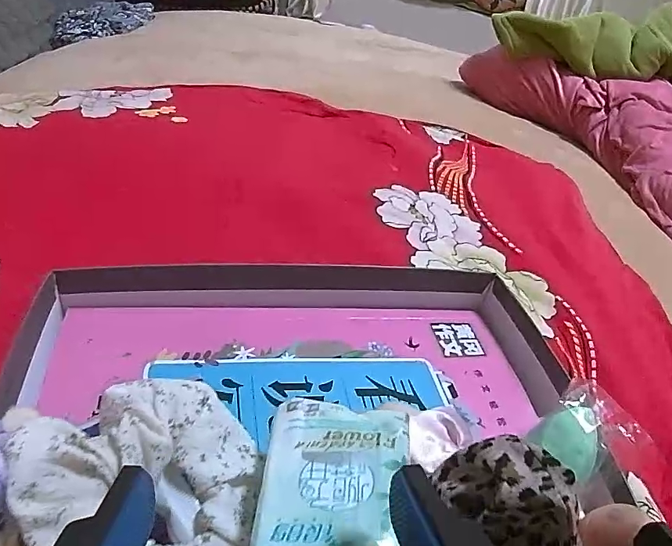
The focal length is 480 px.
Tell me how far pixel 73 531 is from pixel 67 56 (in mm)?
1003

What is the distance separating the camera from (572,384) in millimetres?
225

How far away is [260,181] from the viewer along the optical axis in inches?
16.81

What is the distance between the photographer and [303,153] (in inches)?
19.20

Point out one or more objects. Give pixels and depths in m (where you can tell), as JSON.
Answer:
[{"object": "clear bag", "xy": [571, 437]}, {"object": "cream floral cloth", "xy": [94, 468], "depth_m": 0.128}, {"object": "green tissue pack", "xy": [330, 500], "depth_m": 0.135}, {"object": "leopard-print scrunchie", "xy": [512, 492], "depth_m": 0.130}, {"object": "shallow grey box", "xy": [282, 277], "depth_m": 0.299}]

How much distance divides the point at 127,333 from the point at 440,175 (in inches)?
14.73

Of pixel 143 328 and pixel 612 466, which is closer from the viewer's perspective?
pixel 612 466

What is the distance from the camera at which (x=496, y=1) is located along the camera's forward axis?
245.8 centimetres

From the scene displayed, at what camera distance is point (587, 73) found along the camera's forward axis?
2.834 feet

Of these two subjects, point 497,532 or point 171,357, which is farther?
point 171,357

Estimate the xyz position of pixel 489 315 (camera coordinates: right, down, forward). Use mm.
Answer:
(109, 27, 329)

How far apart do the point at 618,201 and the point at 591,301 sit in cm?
41.3

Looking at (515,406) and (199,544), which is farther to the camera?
(515,406)

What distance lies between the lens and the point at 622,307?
397 millimetres

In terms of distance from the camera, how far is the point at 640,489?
21.6 cm

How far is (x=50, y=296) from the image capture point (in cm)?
25.0

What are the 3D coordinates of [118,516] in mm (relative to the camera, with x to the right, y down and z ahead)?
(-43, 48, 81)

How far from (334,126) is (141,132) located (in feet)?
0.726
